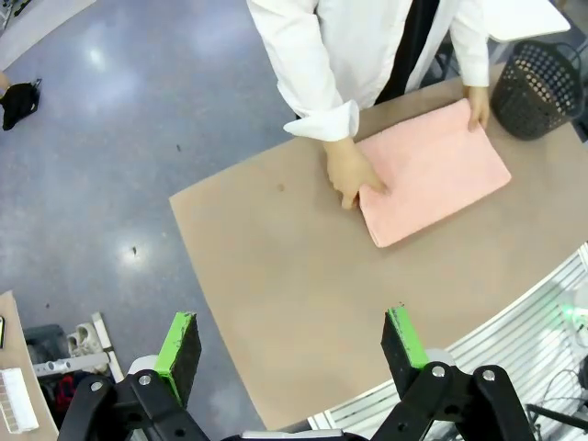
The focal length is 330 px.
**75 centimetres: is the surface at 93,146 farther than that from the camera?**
Yes

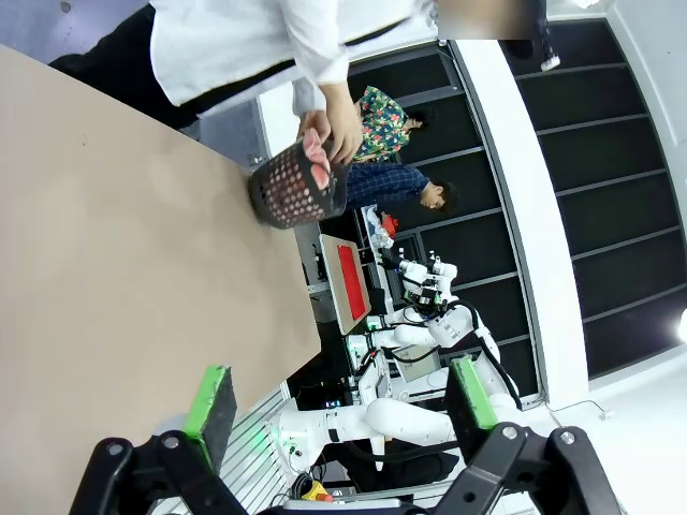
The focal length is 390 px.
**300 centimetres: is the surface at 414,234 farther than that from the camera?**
Yes

